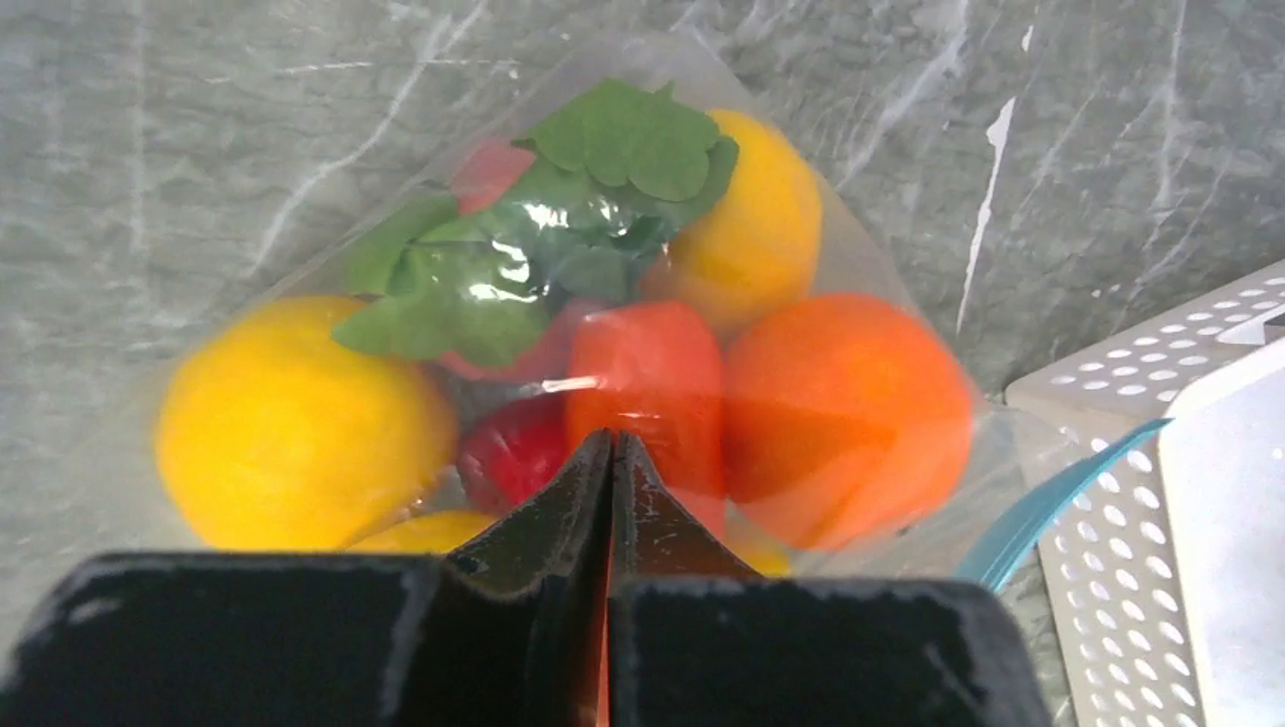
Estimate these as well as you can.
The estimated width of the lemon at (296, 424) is 7 cm.
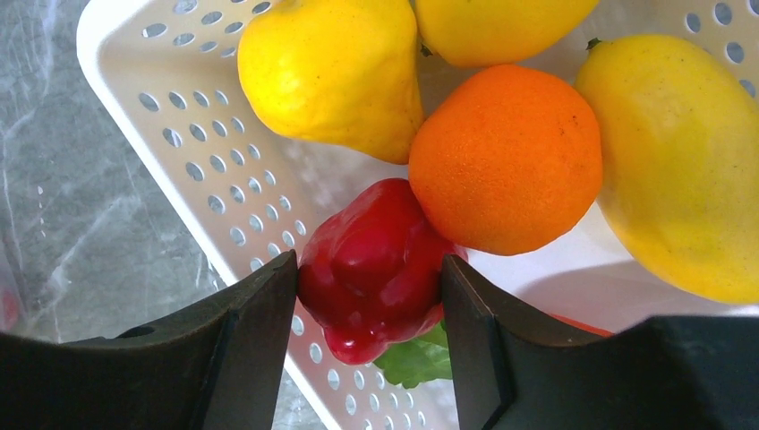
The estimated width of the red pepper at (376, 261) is 6 cm.
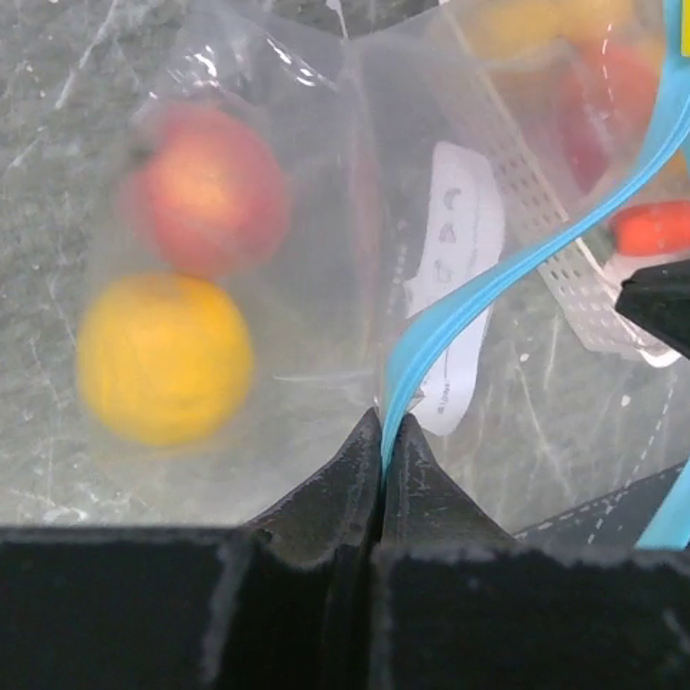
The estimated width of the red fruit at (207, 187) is 10 cm.
